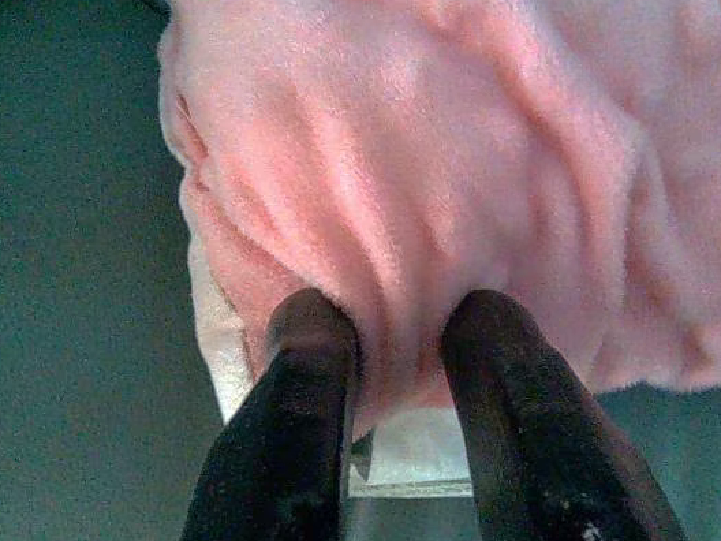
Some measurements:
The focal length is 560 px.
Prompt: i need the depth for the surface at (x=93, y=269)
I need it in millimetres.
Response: Its depth is about 162 mm.

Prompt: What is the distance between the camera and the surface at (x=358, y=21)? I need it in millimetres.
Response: I'd say 95 mm.

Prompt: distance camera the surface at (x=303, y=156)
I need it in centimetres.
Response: 9.3 cm from the camera.

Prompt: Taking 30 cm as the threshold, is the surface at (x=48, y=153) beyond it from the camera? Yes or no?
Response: No

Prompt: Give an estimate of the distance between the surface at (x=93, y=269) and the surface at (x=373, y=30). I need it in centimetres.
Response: roughly 11.2 cm

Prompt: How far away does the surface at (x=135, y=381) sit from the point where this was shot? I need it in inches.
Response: Depth: 6.1 in.

